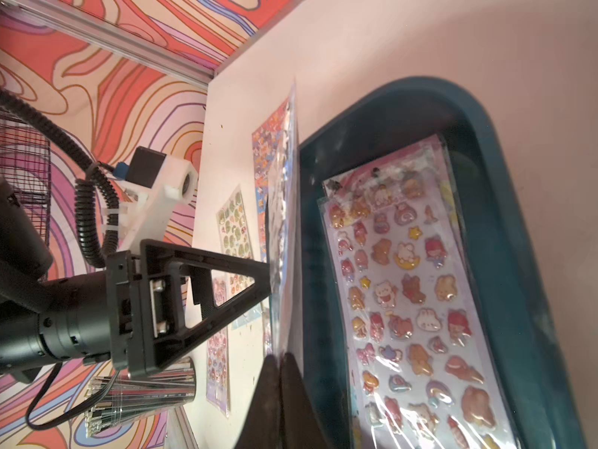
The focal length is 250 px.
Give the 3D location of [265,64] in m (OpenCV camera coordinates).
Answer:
(-0.053, -0.229, 0.384)

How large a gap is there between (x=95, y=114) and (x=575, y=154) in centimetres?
68.5

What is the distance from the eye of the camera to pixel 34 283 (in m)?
0.15

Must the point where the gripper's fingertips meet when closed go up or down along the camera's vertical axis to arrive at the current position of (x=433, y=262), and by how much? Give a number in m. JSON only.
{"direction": "up", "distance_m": 0.026}

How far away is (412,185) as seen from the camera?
0.20 meters

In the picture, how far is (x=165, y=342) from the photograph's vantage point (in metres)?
0.14

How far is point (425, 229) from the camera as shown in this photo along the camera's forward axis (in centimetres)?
18.6

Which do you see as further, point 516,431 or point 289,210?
point 516,431

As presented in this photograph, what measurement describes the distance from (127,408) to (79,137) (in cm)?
49.7

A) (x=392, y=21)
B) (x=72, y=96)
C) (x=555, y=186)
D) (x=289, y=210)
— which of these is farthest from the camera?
(x=72, y=96)

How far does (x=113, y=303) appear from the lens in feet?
0.48

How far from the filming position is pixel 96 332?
0.534 feet

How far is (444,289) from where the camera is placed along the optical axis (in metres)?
0.17

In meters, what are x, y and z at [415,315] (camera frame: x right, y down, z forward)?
(0.082, 0.060, 0.186)

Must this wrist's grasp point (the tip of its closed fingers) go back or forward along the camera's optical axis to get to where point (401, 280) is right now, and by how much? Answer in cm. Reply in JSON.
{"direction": "forward", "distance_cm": 10.2}

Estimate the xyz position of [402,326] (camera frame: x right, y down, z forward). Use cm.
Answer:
(7.5, 7.1, 19.3)

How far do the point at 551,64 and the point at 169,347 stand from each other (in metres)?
0.26

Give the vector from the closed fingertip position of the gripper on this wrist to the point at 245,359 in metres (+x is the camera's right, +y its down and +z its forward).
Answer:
(-0.074, 0.138, 0.276)

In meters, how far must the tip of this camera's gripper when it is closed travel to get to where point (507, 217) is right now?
0.11

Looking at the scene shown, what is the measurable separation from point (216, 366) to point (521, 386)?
43.4 cm

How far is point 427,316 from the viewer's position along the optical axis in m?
0.18

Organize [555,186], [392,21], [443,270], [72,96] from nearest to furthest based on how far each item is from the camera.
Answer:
[555,186], [443,270], [392,21], [72,96]

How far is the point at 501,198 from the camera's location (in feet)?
0.36

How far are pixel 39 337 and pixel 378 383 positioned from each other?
250mm

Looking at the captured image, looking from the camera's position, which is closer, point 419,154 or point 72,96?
point 419,154

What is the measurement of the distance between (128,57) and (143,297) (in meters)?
0.60

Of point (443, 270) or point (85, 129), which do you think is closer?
point (443, 270)
